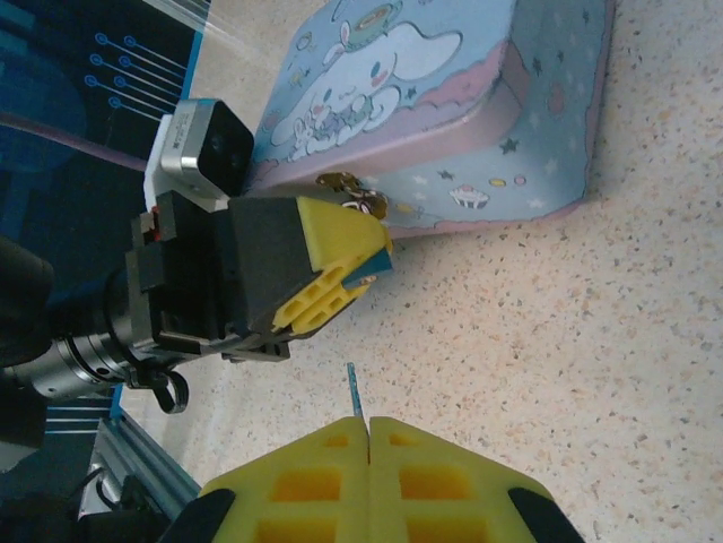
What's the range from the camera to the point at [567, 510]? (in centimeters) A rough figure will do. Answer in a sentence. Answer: From the viewpoint of this photo, the point at [567, 510] is 18 centimeters away.
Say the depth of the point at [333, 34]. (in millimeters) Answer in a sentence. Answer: The point at [333, 34] lies at roughly 236 millimeters from the camera.
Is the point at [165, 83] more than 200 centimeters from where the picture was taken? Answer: no
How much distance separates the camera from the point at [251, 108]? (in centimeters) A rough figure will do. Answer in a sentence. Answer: The estimated depth of the point at [251, 108] from the camera is 51 centimeters.
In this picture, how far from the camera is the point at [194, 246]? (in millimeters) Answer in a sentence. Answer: From the lens, the point at [194, 246] is about 192 millimeters away.
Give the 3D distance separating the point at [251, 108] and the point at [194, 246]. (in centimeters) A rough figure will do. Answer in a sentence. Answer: As the crow flies, the point at [251, 108] to the point at [194, 246] is 37 centimeters.
